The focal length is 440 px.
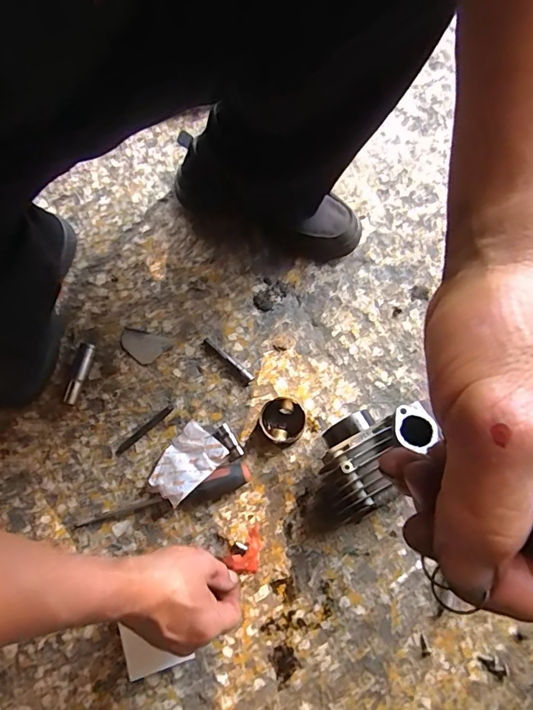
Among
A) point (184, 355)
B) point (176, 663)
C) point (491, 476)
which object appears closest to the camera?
point (491, 476)

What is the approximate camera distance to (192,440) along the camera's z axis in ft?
1.687

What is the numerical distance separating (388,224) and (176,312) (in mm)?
317

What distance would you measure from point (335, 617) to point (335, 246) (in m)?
0.438

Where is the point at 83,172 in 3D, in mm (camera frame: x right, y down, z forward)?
(-263, -262, 637)

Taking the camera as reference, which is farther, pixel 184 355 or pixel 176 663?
pixel 184 355

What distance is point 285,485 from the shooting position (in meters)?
0.510

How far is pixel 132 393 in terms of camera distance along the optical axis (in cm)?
54.1

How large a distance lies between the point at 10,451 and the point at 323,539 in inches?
14.72

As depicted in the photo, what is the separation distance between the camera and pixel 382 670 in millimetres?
452

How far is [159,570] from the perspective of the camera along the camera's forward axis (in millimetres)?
364

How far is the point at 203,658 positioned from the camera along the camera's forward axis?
454mm

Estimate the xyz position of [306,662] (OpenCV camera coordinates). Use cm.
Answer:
(4.1, 31.5, 45.4)

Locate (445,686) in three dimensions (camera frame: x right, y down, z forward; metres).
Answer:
(0.182, 0.336, 0.448)

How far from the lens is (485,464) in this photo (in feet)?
0.389

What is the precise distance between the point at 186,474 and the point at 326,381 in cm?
20.1

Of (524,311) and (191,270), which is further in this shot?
(191,270)

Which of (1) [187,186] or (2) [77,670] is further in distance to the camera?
(1) [187,186]

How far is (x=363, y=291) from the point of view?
0.589 metres

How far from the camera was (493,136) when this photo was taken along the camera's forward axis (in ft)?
0.546

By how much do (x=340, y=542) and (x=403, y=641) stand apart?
11.3cm

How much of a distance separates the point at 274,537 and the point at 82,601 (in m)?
0.230

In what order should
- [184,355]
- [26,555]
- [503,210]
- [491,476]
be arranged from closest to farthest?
[491,476]
[503,210]
[26,555]
[184,355]
